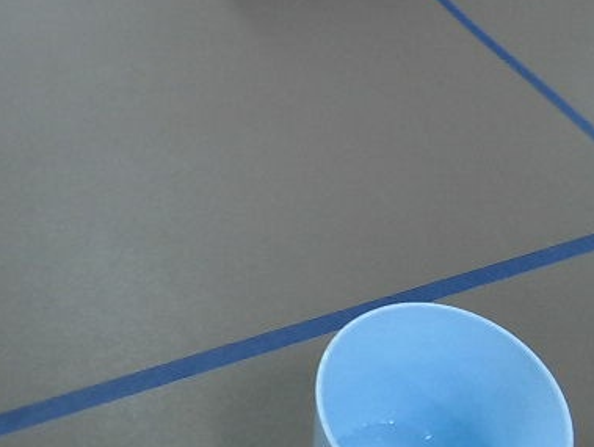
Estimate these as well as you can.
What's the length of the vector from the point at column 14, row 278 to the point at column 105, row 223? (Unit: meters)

About 0.05 meters

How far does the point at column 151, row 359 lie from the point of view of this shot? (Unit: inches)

About 13 inches

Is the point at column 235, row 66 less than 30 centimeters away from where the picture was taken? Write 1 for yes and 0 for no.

0

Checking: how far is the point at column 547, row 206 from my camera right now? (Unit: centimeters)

About 41 centimeters

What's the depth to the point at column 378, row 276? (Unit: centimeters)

About 37 centimeters

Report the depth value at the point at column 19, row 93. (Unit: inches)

About 17 inches

